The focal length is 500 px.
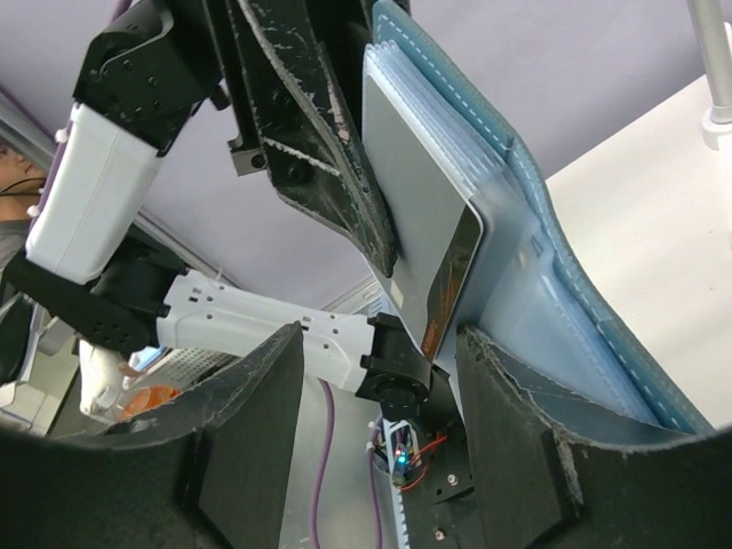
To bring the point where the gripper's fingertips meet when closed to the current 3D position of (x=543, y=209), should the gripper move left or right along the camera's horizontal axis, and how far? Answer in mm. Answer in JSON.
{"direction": "right", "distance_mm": 34}

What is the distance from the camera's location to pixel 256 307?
467mm

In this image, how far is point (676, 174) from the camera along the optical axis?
551 millimetres

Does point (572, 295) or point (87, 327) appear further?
point (87, 327)

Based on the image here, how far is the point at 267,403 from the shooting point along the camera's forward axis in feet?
0.33

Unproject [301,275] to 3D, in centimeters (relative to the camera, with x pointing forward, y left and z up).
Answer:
(83.0, 10.7, -0.1)

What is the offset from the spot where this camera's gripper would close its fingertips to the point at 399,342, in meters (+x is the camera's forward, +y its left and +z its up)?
(0.333, -0.029, -0.049)

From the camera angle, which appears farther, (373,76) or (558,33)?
(558,33)

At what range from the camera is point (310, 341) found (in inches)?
18.25

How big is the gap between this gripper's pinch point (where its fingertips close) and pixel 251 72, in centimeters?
10.3

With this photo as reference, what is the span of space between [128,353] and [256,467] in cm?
41.6

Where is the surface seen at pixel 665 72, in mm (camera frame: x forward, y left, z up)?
(654, -408, 275)

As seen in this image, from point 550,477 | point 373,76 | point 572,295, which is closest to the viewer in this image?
point 550,477

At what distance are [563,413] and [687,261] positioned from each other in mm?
496

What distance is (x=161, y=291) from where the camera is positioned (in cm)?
44.5

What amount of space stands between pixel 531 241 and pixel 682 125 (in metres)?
0.62

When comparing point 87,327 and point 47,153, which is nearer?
point 87,327

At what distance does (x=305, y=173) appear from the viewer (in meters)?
0.20

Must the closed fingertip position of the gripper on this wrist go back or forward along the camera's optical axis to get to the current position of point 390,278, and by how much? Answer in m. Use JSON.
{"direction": "forward", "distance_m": 0.019}

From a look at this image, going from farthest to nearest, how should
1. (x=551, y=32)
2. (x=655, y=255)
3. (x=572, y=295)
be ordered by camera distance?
(x=551, y=32) > (x=655, y=255) > (x=572, y=295)

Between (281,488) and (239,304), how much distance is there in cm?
36.2

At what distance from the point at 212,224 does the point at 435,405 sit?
44.3cm

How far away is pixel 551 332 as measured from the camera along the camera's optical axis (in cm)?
10.9

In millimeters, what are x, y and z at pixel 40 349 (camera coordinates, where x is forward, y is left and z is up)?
(689, 444, -103)

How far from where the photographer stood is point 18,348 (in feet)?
1.73

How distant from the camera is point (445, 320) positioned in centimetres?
14.0

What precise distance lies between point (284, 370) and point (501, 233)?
58 millimetres
